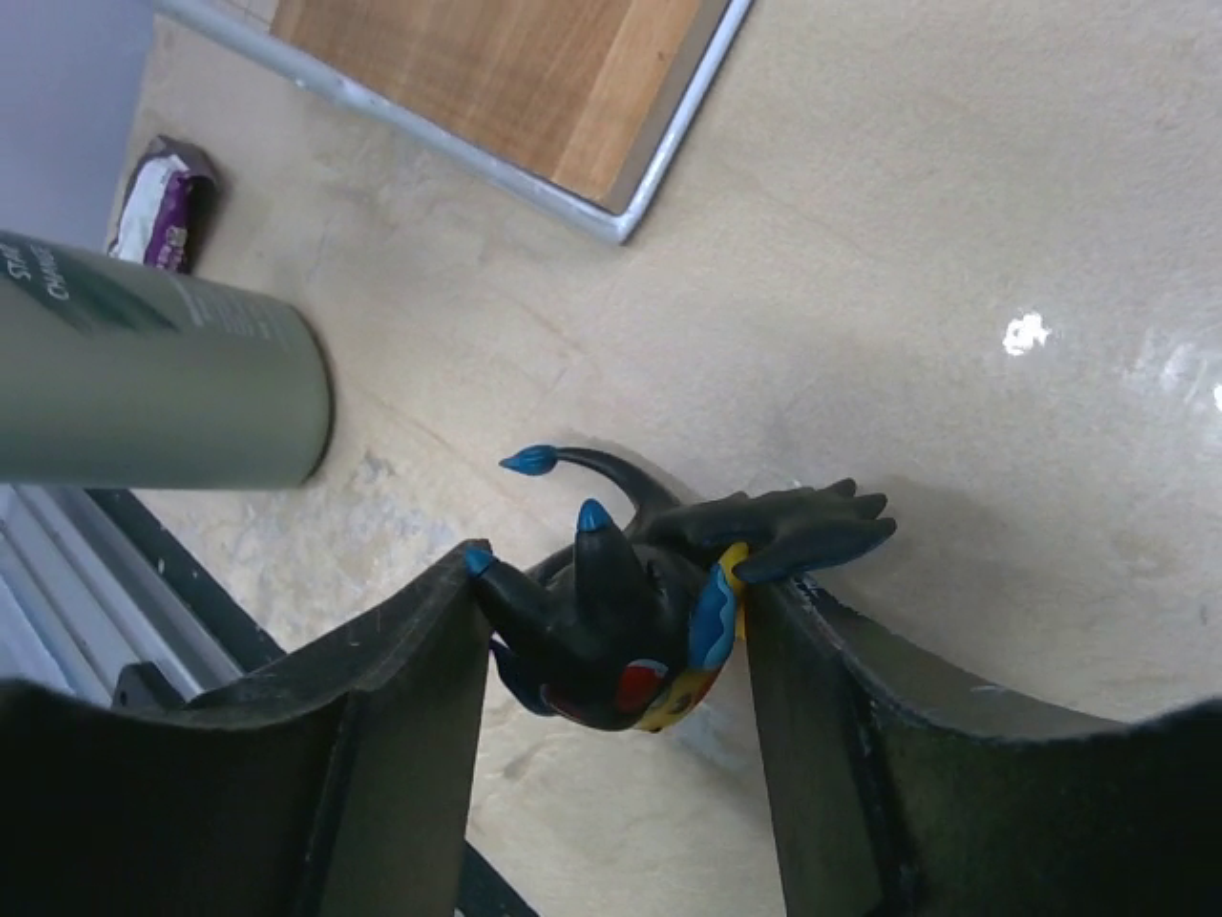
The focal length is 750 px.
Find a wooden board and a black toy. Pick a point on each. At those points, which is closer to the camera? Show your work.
Wooden board: at (566, 86), depth ≈ 18.7 cm
Black toy: at (617, 631), depth ≈ 12.0 cm
Compare the depths: 12.0 < 18.7
Answer: black toy
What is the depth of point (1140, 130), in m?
0.127
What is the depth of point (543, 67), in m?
0.192
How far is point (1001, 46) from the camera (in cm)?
14.1
